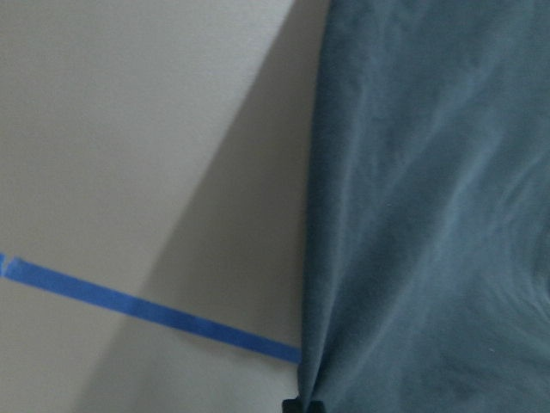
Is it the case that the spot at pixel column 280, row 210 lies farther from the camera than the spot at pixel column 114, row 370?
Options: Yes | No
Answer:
Yes
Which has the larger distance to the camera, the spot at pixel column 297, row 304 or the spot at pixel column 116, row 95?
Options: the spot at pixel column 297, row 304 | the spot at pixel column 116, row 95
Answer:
the spot at pixel column 297, row 304
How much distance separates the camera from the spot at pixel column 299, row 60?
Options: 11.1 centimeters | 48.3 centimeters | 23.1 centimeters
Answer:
23.1 centimeters
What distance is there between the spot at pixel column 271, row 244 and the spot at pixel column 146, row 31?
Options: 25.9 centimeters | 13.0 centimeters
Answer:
13.0 centimeters
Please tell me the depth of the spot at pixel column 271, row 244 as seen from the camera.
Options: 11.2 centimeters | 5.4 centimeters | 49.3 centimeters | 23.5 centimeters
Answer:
23.5 centimeters
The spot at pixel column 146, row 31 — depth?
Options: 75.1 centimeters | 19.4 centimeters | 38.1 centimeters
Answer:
19.4 centimeters
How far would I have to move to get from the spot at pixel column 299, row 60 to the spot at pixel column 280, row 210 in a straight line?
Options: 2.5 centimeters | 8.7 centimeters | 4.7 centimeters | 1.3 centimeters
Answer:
8.7 centimeters
